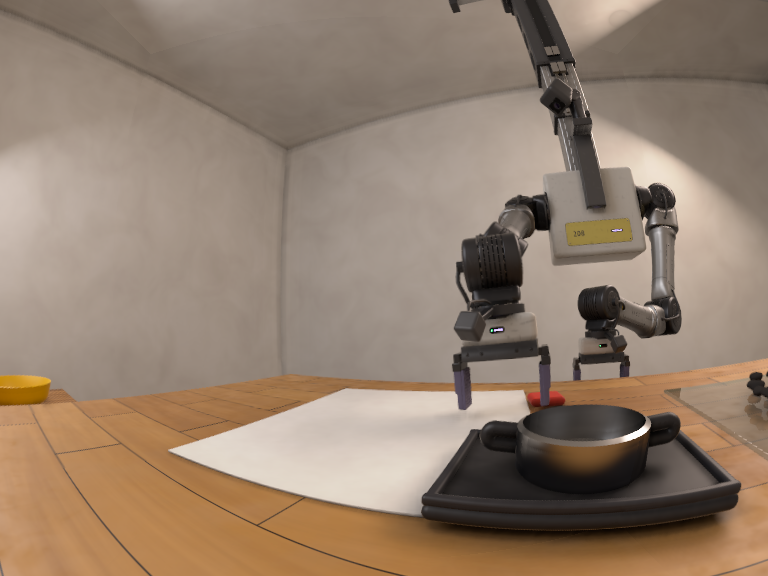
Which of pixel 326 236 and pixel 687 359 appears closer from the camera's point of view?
pixel 687 359

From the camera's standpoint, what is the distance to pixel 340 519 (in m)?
0.188

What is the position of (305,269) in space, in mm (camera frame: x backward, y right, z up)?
(-2876, -665, 157)

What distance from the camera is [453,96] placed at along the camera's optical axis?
2361mm

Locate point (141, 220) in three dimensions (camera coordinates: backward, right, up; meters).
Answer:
(-1.778, -1.527, 0.425)

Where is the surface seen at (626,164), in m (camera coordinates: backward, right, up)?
(-1.832, 1.638, 0.834)

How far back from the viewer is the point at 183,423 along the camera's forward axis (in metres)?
0.373

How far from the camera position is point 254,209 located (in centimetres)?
273.2

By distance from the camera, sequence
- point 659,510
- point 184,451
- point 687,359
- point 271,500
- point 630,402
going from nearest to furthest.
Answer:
point 659,510
point 271,500
point 184,451
point 630,402
point 687,359

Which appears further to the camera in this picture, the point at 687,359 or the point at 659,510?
the point at 687,359

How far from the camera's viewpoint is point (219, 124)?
235.4cm

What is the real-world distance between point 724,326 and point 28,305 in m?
4.041

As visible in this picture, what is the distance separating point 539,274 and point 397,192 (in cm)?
120.6

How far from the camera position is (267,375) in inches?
107.78

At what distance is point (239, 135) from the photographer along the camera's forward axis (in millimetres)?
2561

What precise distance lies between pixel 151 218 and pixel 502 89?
104.27 inches

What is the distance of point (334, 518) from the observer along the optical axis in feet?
0.619

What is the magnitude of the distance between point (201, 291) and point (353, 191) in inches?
55.89

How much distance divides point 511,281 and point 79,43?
8.779 ft

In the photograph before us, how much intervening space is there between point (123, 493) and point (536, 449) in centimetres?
29.3

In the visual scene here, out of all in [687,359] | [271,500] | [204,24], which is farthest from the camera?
[687,359]

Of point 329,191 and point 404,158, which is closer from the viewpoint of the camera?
point 404,158

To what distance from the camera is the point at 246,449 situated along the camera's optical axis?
0.302 metres
